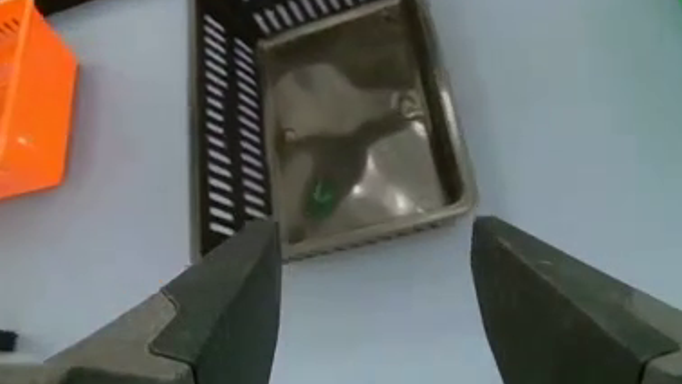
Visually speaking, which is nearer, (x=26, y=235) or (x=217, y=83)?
(x=217, y=83)

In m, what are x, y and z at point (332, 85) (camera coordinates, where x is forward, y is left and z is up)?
(0.291, 0.004, 0.054)

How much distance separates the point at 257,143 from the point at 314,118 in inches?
1.23

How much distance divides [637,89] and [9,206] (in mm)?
344

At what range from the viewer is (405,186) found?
26.3cm

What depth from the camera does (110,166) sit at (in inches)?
12.98

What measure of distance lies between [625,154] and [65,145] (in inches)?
11.64

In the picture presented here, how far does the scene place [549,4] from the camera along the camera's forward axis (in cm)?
27.0

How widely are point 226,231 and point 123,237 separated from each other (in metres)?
0.096

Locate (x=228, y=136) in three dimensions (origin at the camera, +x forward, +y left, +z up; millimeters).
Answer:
(265, 52, 26)

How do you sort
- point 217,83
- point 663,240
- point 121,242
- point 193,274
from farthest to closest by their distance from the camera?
point 121,242 → point 217,83 → point 663,240 → point 193,274

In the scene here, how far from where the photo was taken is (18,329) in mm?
315

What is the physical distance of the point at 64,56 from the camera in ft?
1.146

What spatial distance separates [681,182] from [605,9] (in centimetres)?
8.5

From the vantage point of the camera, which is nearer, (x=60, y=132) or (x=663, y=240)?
(x=663, y=240)

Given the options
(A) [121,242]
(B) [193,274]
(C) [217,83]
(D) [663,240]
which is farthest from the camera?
(A) [121,242]

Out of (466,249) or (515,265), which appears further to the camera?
(466,249)

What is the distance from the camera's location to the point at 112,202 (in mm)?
321

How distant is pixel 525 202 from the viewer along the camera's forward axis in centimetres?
24.5

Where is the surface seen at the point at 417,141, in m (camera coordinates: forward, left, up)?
(0.268, -0.035, 0.023)

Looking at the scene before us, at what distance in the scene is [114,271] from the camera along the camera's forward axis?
30.6 cm

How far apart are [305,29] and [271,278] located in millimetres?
232

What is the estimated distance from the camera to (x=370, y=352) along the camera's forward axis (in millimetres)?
248
